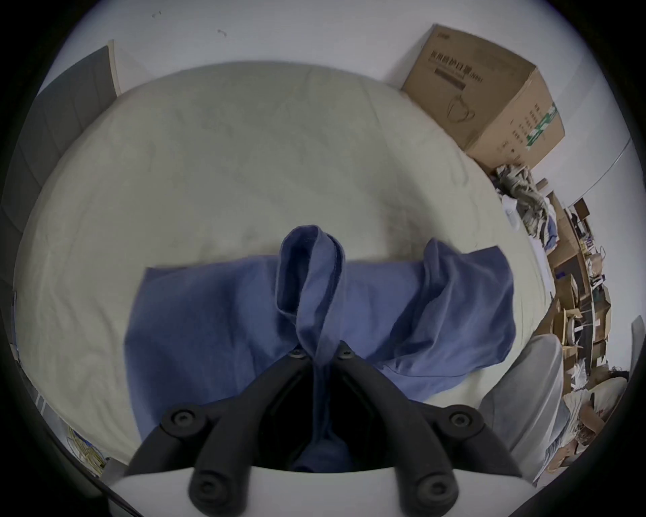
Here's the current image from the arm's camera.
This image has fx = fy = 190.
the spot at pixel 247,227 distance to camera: 7.1 inches.
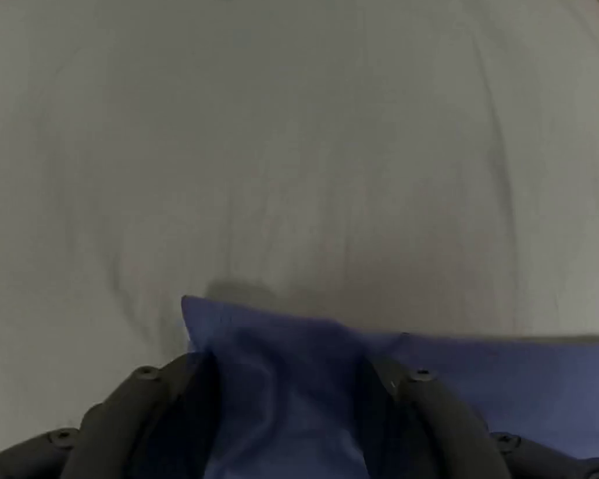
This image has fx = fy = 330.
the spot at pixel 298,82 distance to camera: 5.9 inches.
